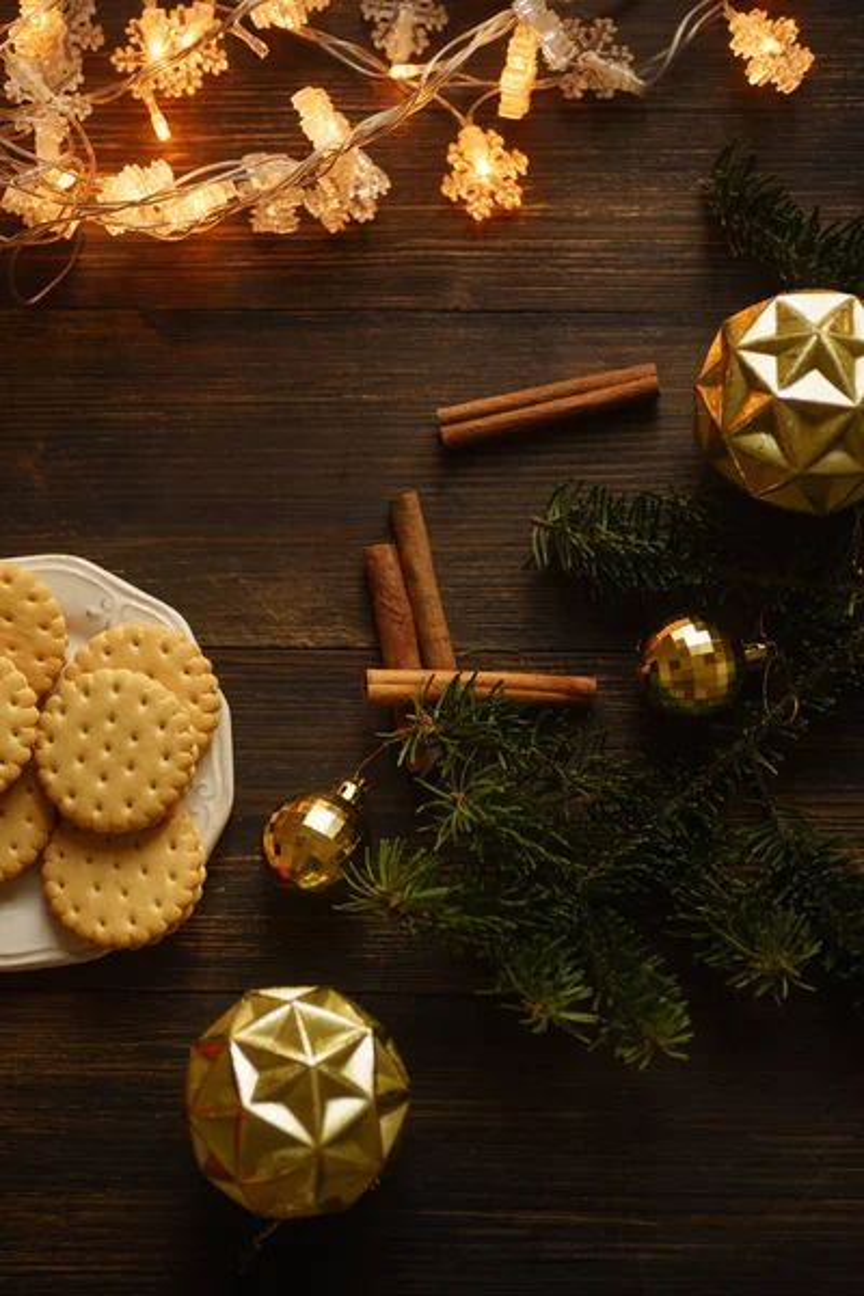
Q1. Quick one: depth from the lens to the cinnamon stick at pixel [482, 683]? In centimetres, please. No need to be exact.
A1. 84 cm

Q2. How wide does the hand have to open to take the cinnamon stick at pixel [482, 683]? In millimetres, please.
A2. 9 mm

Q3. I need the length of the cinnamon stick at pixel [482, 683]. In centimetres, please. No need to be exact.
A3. 8 cm

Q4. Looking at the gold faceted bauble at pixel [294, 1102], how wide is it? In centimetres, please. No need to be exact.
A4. 8 cm

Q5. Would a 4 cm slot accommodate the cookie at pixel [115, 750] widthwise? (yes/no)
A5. no

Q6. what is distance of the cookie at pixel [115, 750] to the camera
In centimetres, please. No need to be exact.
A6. 82 cm

